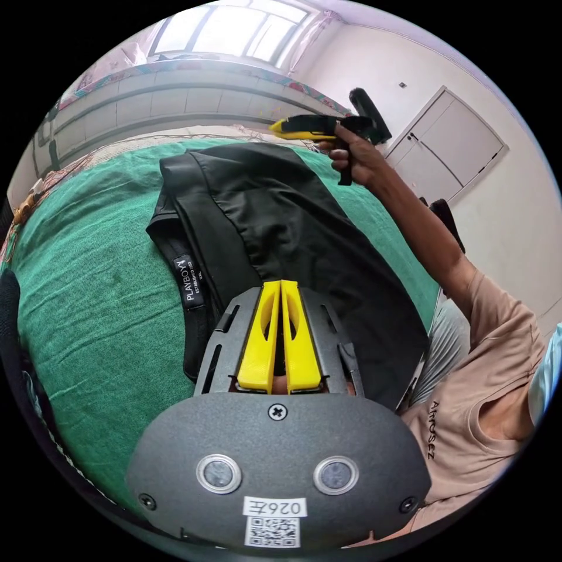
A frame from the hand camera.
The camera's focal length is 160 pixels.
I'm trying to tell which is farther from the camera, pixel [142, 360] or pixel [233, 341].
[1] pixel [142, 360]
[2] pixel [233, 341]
[1]
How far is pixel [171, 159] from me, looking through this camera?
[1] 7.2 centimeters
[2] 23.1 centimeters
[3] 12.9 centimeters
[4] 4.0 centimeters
[2]
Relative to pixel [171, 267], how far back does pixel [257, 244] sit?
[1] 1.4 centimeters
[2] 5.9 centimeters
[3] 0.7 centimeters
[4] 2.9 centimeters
[2]
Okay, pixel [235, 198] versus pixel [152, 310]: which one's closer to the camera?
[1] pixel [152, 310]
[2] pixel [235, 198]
[1]
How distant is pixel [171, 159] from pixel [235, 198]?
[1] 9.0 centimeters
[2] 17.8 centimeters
[2]
